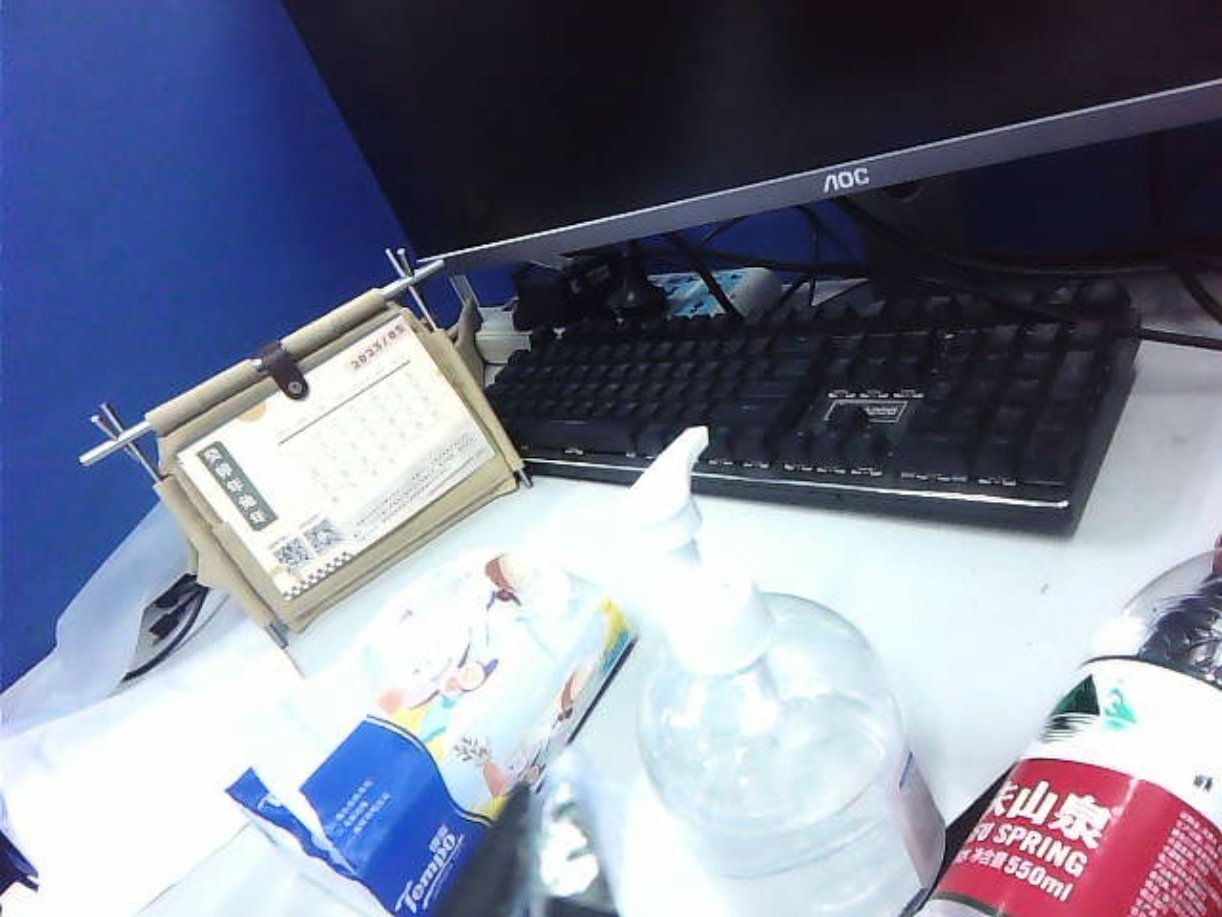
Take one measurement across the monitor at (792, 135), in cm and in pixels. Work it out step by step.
Actual size: about 43.5 cm
Edge pixels: (354, 135), (1133, 135)
Size in pixels = 1133 - 354 = 779 px
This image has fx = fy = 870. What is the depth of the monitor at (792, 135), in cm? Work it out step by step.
Depth = focal length * actual size / size in pixels = 870 * 43.5 / 779 = 48.6 cm
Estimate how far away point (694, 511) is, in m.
0.230
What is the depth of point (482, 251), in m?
0.569
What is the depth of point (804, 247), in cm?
64.7
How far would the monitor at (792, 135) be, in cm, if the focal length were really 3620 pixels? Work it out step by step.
Depth = focal length * actual size / size in pixels = 3620 * 43.5 / 779 = 202.1 cm
